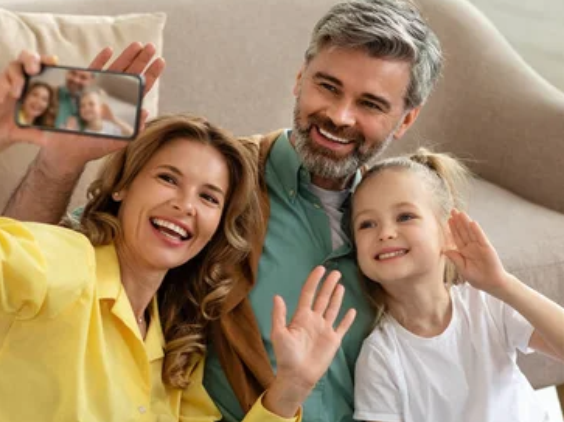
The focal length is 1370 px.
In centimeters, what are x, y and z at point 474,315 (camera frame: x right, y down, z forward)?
(28, 15, 196)

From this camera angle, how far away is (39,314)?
1616mm

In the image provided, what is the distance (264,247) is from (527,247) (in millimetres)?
674

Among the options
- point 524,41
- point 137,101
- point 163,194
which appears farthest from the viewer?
point 524,41

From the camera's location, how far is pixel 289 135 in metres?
2.08

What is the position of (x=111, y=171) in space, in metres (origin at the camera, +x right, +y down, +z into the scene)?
(-0.23, -0.05, 1.83)

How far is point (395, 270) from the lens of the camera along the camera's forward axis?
1.88m

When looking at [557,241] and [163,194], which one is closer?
[163,194]

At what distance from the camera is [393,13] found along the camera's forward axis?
2.03 meters

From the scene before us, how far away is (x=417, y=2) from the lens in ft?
9.99

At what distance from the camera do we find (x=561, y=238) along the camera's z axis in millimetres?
2534

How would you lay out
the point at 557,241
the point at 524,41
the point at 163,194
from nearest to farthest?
the point at 163,194 → the point at 557,241 → the point at 524,41

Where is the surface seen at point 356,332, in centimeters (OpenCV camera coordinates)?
(11, 18, 199)

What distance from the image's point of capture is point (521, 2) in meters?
4.80

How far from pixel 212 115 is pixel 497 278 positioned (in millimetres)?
1063

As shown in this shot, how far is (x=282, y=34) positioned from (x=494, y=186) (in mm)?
549

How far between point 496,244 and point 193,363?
0.80m

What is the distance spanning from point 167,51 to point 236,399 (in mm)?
1023

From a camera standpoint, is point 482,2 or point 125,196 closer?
point 125,196

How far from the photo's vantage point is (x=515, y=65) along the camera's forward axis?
2950mm

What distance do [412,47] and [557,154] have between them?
81 cm

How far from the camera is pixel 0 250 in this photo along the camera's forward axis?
1.52m

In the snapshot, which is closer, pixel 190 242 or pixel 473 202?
pixel 190 242
